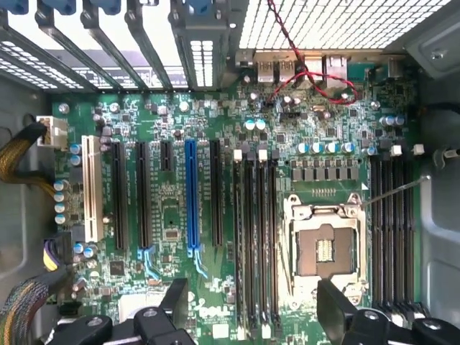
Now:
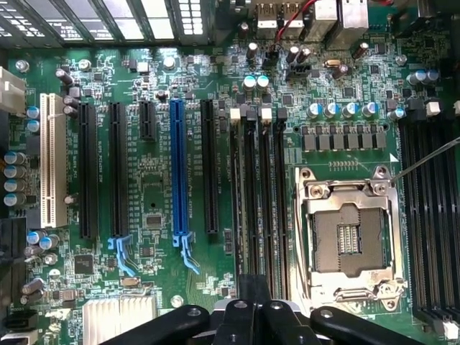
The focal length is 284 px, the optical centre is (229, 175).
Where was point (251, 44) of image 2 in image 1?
[251, 94]
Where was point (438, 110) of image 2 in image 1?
[400, 152]
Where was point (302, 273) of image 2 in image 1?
[287, 276]
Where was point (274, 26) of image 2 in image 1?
[271, 80]
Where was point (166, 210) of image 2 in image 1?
[181, 226]
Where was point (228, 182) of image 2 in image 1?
[230, 204]
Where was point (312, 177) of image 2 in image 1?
[298, 202]
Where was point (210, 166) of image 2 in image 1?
[217, 193]
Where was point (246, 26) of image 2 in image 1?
[248, 79]
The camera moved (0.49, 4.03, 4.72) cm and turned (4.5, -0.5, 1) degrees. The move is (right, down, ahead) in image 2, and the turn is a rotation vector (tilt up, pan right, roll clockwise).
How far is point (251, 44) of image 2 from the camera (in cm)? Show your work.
Same point in image 1: (251, 94)
Lens distortion: small
Without the rotation = (251, 94) rotated by (-4.5, 0.5, -1) degrees = (252, 117)
Shift in y = 117 - 44 = 73 px
Pixels from centre = 117 - 175 = -58 px
Depth = (focal length * move down - pixels from centre * move ahead) / shift = (284 * 4.03 - (-58) * 4.72) / 73 = (1144.52 - (-273.76)) / 73 = 1418.28 / 73 = 19.4 cm
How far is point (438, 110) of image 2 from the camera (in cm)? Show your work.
Same point in image 1: (400, 152)
Lens distortion: small
Without the rotation = (400, 152) rotated by (-4.5, 0.5, -1) degrees = (403, 171)
Shift in y = 171 - 110 = 61 px
Pixels from centre = 171 - 175 = -4 px
Depth = (focal length * move down - pixels from centre * move ahead) / shift = (284 * 4.03 - (-4) * 4.72) / 61 = (1144.52 - (-18.88)) / 61 = 1163.4 / 61 = 19.1 cm
